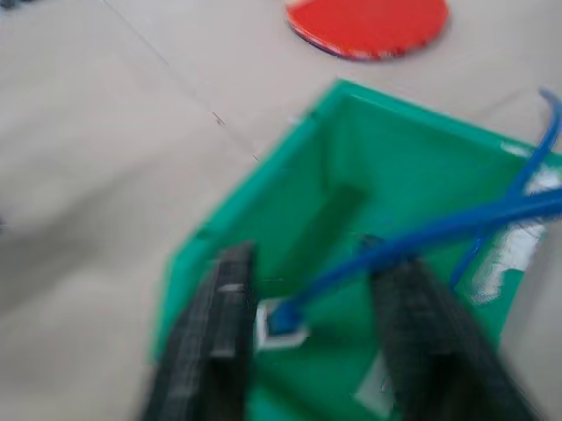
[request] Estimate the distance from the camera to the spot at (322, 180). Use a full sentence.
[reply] The distance from the camera to the spot at (322, 180) is 7.6 inches.
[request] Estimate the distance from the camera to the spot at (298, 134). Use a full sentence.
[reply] The distance from the camera to the spot at (298, 134) is 6.5 inches.
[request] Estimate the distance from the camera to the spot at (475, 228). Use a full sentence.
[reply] The distance from the camera to the spot at (475, 228) is 2.7 inches.
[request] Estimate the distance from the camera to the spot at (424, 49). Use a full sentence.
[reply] The distance from the camera to the spot at (424, 49) is 12.7 inches.
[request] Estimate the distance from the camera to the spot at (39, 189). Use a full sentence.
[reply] The distance from the camera to the spot at (39, 189) is 10.7 inches.
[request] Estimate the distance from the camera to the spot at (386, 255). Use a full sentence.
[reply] The distance from the camera to the spot at (386, 255) is 3.1 inches.
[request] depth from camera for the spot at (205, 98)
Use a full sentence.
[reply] From the viewpoint of this photo, the spot at (205, 98) is 12.5 inches away.
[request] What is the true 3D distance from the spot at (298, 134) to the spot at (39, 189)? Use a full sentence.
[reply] Measured in 3D, the distance from the spot at (298, 134) to the spot at (39, 189) is 8.9 inches.
